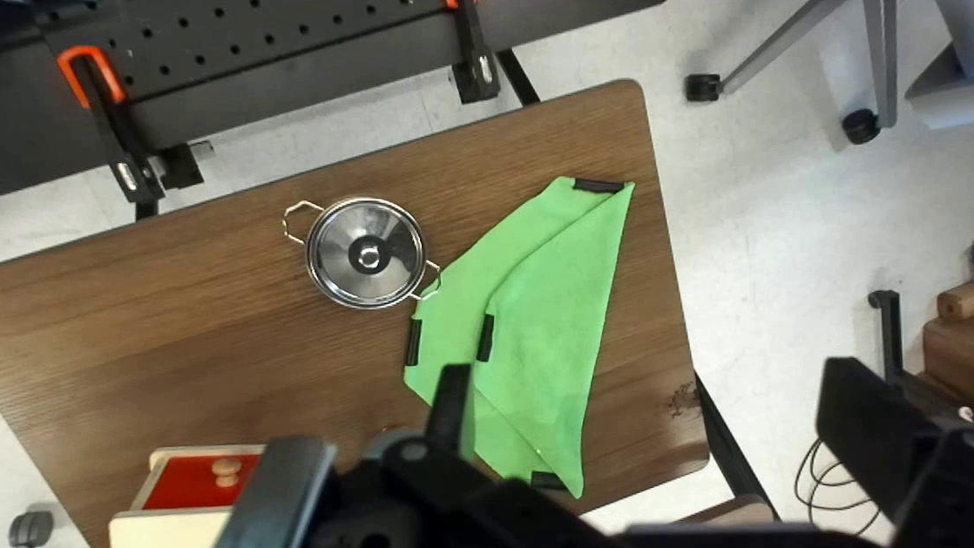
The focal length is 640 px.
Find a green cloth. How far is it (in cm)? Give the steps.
Location: (530, 277)
Endpoints: (417, 309), (601, 339)
Apparent size = sqrt((601 - 417)^2 + (339 - 309)^2) = 186 px
Actual size ≈ 18.2 cm
Distance from the camera = focal length * actual size / apparent size = 640 * 18.2 / 186 = 62.6 cm
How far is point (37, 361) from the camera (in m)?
0.55
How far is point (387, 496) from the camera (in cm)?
11.1
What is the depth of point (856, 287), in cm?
148.6
